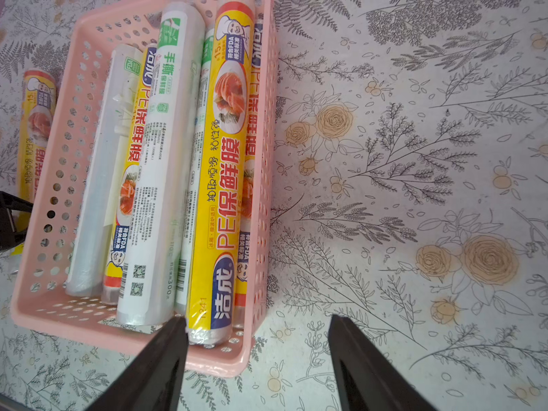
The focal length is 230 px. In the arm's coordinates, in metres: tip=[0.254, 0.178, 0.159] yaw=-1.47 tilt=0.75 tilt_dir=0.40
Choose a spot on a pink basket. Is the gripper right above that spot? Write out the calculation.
Pink basket: at (53, 313)
Going straight down, the gripper lands at: (297, 294)
Error right in the picture: about -0.240 m
Error up in the picture: about -0.019 m
Picture right, in the arm's axes = (cos(yaw), sin(yaw)) = (cos(-1.47), sin(-1.47)) = (0.101, -0.995)
Picture up, in the arm's axes = (-sin(yaw), cos(yaw)) = (0.995, 0.101)
Move = error right * picture right + error up * picture up = -0.240 * (0.101, -0.995) + (-0.019) * (0.995, 0.101) = (-0.043, 0.237) m
Target = tip + move = (0.254, 0.178) + (-0.043, 0.237) = (0.211, 0.415) m
Length of the move = sqrt((-0.043)^2 + 0.237^2) = 0.241 m
Lined up (within 0.02 m)? 0.241 >= 0.02, so no
